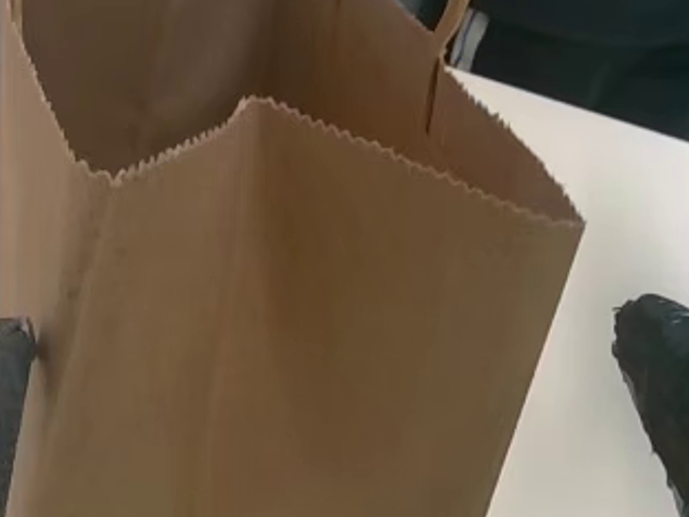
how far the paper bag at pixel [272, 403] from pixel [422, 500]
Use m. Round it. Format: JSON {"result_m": 0.03}
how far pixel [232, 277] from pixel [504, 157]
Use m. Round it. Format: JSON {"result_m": 0.05}
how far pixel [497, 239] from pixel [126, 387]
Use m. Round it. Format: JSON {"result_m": 0.05}
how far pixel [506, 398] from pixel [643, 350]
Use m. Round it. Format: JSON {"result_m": 0.04}
